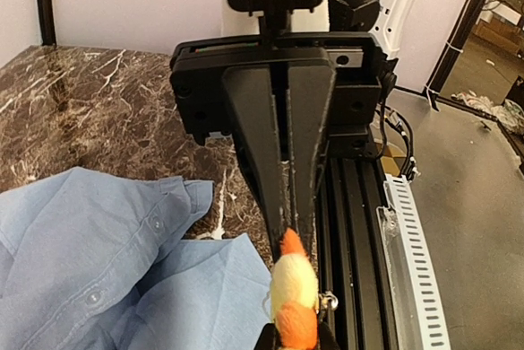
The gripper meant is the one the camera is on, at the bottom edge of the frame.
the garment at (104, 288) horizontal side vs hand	Left
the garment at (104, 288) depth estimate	7 in
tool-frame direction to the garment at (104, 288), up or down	Down
